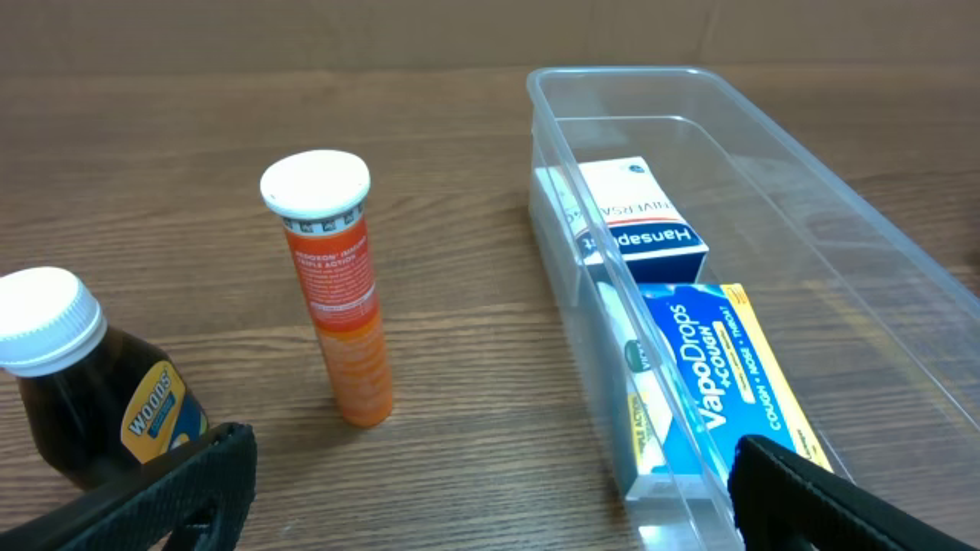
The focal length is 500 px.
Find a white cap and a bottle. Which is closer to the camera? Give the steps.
White cap: at (52, 320), depth ~ 14.4 cm
Bottle: at (111, 404), depth ~ 16.7 cm
Depths: 14.4 < 16.7
Closer: white cap
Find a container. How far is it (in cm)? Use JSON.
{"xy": [868, 316], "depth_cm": 23.5}
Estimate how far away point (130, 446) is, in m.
0.176
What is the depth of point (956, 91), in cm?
58.1
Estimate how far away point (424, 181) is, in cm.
39.9
